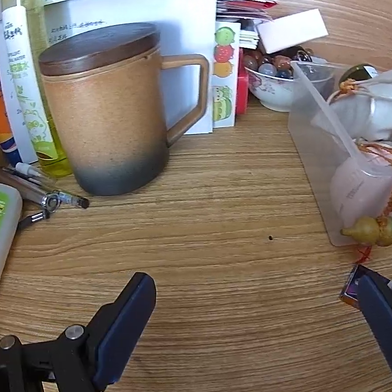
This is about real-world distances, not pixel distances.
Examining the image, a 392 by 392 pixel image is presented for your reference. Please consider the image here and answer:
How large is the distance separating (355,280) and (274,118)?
199 millimetres

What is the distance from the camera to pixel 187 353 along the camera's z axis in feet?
0.415

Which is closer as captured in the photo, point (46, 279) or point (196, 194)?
point (46, 279)

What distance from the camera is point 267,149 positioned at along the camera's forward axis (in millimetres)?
241

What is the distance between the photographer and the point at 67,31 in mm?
186

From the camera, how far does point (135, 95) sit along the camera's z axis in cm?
16.0

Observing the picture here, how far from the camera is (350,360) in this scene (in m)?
0.109

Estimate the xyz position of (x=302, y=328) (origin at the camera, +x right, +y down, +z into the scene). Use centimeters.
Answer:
(5.5, 7.4, 12.8)

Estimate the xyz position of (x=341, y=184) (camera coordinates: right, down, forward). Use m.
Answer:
(0.082, -0.007, 0.138)

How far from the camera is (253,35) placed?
0.677 ft

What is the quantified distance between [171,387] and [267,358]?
52 mm

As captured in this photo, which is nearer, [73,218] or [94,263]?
[94,263]

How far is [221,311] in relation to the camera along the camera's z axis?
0.465ft

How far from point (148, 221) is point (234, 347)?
0.104 meters

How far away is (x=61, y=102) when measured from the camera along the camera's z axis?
0.487ft

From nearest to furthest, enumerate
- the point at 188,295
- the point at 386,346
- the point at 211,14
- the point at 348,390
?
the point at 386,346, the point at 348,390, the point at 188,295, the point at 211,14

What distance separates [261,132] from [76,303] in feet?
0.729
